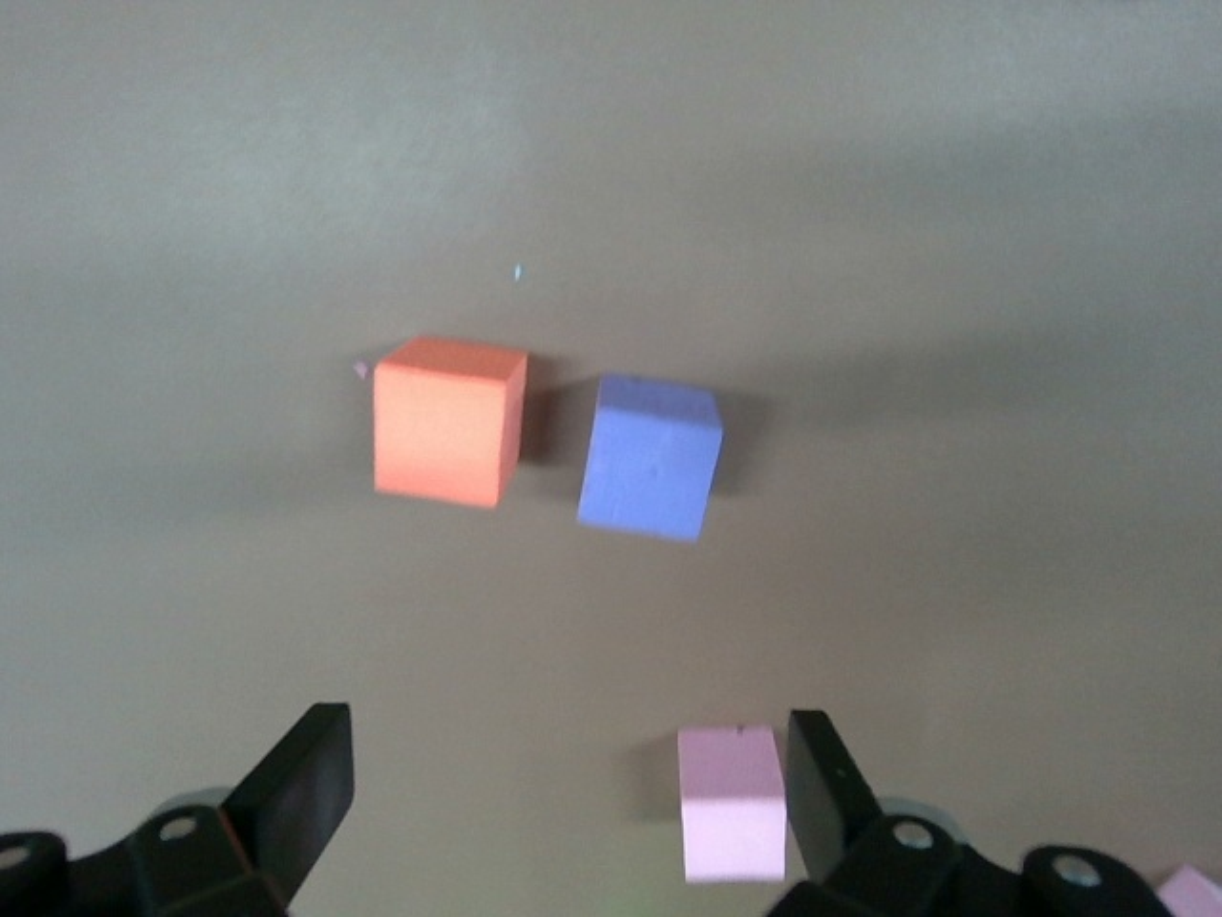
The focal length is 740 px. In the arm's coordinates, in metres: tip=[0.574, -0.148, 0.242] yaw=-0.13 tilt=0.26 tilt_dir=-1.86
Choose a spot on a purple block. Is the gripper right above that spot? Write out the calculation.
Purple block: pixel (655, 440)
Spot straight below the gripper: (611, 458)
Offset right in the image: about 0.021 m
Offset up in the image: about 0.008 m
Image right, in the arm's axes = (cos(yaw), sin(yaw)) = (cos(-0.13), sin(-0.13)) = (0.992, -0.130)
Image up, in the arm's axes = (-sin(yaw), cos(yaw)) = (0.130, 0.992)
Move = offset right * image right + offset up * image up = 0.021 * (0.992, -0.130) + 0.008 * (0.130, 0.992) = (0.022, 0.005) m
Goal = tip + move = (0.574, -0.148) + (0.022, 0.005) = (0.596, -0.143) m
Length of the move = sqrt(0.022^2 + 0.005^2) = 0.023 m
Lined up (within 0.02 m)? 0.023 >= 0.02, so no
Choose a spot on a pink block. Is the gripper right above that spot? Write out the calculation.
Pink block: pixel (732, 788)
Spot straight below the gripper: (611, 458)
Offset right in the image: about 0.066 m
Offset up in the image: about -0.214 m
Image right, in the arm's axes = (cos(yaw), sin(yaw)) = (cos(-0.13), sin(-0.13)) = (0.992, -0.130)
Image up, in the arm's axes = (-sin(yaw), cos(yaw)) = (0.130, 0.992)
Move = offset right * image right + offset up * image up = 0.066 * (0.992, -0.130) + (-0.214) * (0.130, 0.992) = (0.038, -0.221) m
Goal = tip + move = (0.574, -0.148) + (0.038, -0.221) = (0.612, -0.369) m
Length of the move = sqrt(0.038^2 + (-0.221)^2) = 0.224 m
Lined up (within 0.02 m)? 0.224 >= 0.02, so no
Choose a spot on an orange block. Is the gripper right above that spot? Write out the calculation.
Orange block: pixel (447, 396)
Spot straight below the gripper: (611, 458)
Offset right in the image: about -0.074 m
Offset up in the image: about 0.030 m
Image right, in the arm's axes = (cos(yaw), sin(yaw)) = (cos(-0.13), sin(-0.13)) = (0.992, -0.130)
Image up, in the arm's axes = (-sin(yaw), cos(yaw)) = (0.130, 0.992)
Move = offset right * image right + offset up * image up = -0.074 * (0.992, -0.130) + 0.030 * (0.130, 0.992) = (-0.070, 0.039) m
Goal = tip + move = (0.574, -0.148) + (-0.070, 0.039) = (0.504, -0.109) m
Length of the move = sqrt((-0.070)^2 + 0.039^2) = 0.080 m
Lined up (within 0.02 m)? 0.080 >= 0.02, so no
